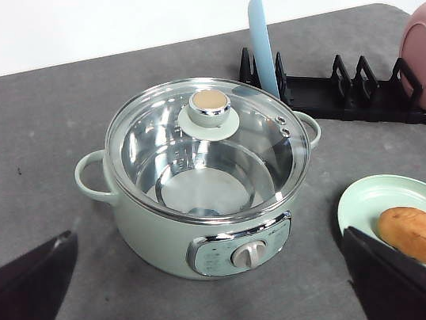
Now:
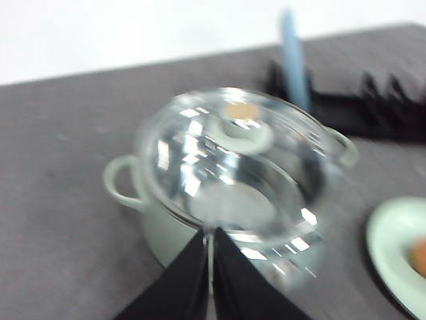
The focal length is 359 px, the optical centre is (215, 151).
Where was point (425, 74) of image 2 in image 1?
[393, 53]
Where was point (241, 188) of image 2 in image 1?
[215, 174]
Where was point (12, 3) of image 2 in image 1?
out of view
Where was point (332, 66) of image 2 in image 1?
[301, 50]
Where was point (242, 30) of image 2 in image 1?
[211, 17]
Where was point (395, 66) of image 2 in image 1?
[364, 47]
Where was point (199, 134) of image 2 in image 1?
[170, 124]
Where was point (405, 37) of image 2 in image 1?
[372, 18]
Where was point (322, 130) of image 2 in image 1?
[289, 113]
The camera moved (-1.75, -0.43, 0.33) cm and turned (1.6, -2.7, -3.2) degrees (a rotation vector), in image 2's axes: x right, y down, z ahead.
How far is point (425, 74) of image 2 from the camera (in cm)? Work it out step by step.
Match in image 1: (393, 53)
Lens distortion: small
With the camera's turn undone = (393, 53) rotated by (-1.6, 2.7, 3.2) degrees = (418, 72)
Shift in x = 418 - 425 = -7 px, too small to triangulate
Depth by eye ≈ 88.5 cm
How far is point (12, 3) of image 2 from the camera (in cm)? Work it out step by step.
Match in image 1: out of view, so can't triangulate
Depth by eye ≈ 65.7 cm
